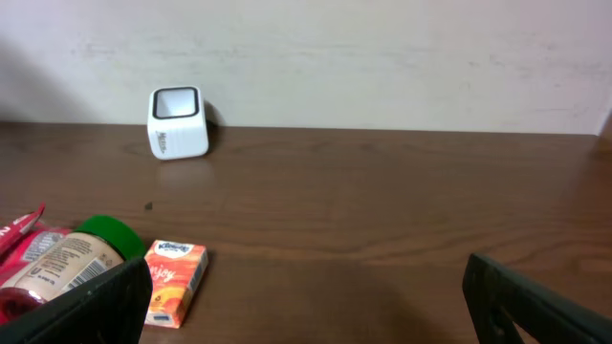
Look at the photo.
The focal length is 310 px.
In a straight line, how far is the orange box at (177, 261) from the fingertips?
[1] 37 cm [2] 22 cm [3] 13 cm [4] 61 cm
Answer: 2
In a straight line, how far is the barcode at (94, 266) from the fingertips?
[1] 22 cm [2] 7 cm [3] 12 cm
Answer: 1
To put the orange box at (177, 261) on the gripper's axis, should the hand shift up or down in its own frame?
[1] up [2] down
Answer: 2
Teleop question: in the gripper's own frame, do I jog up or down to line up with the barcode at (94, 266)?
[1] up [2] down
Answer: 2
